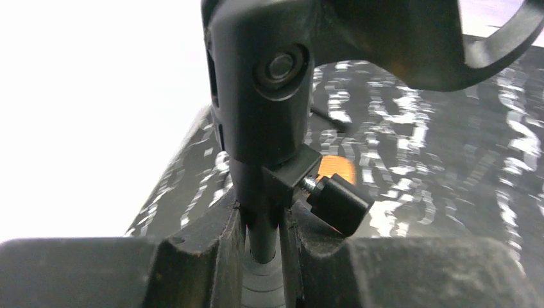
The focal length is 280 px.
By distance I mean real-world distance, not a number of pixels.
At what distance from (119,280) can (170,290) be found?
0.049 feet

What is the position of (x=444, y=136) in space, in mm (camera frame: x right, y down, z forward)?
(222, -25, 344)

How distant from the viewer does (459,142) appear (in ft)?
1.111

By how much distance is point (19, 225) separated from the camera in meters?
0.229

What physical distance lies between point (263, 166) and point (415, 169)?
29.8 cm

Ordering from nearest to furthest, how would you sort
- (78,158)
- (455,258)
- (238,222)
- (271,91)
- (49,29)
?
(455,258)
(271,91)
(238,222)
(49,29)
(78,158)

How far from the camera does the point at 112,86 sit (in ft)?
0.903

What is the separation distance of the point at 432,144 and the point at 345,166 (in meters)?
0.135

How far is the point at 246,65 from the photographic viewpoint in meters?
0.061

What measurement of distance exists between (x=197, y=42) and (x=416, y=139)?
315 millimetres

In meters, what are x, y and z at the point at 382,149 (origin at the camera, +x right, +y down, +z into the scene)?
(0.143, -0.009, 0.343)

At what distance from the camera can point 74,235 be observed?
27.7 centimetres

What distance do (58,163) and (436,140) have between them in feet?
1.348

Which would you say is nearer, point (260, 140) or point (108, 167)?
point (260, 140)

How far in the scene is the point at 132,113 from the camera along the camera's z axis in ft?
1.010

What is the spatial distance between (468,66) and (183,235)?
8.7 cm

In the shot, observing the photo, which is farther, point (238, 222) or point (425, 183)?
point (425, 183)

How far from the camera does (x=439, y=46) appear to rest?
6.3 centimetres

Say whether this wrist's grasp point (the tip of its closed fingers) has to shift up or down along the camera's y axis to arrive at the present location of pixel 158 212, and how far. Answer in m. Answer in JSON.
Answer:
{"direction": "down", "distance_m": 0.047}

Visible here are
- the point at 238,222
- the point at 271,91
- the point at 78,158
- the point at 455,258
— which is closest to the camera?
the point at 455,258

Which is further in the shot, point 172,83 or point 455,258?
point 172,83

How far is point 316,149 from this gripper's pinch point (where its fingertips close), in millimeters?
214

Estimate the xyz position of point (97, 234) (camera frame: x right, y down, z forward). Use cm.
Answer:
(-18.6, 8.5, 30.2)

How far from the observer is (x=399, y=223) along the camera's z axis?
0.963 ft

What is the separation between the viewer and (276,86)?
6.7cm

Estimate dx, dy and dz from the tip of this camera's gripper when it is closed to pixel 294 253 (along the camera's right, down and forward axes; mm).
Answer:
(11, 13, -63)

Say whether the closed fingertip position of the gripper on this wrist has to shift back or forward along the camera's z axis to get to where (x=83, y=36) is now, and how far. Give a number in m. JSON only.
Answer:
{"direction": "forward", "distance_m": 0.085}
